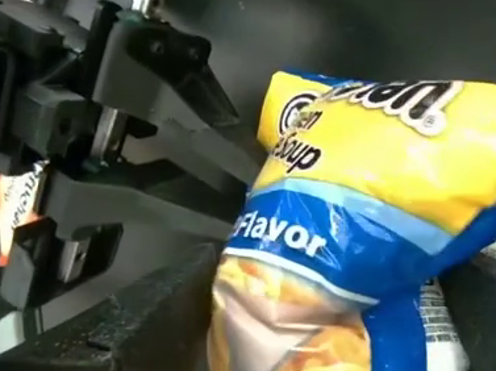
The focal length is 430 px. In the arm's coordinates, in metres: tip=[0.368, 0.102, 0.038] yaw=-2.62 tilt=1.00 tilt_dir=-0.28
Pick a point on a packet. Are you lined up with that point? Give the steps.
Packet: at (408, 165)
Where the gripper would land if lowered straight down: (339, 265)
Error right in the picture ≈ 0.029 m
Error up in the picture ≈ 0.017 m
Picture right, in the arm's axes = (cos(yaw), sin(yaw)) = (cos(-2.62), sin(-2.62)) = (-0.867, -0.498)
Picture up, in the arm's axes = (-sin(yaw), cos(yaw)) = (0.498, -0.867)
Move = error right × picture right + error up × picture up = 0.029 × (-0.867, -0.498) + 0.017 × (0.498, -0.867) = (-0.017, -0.029) m
New position = tip + move = (0.368, 0.102) + (-0.017, -0.029) = (0.351, 0.073) m
Length of the move = √((-0.017)² + (-0.029)²) = 0.034 m
Lined up (within 0.02 m)? 0.034 ≥ 0.02, so no
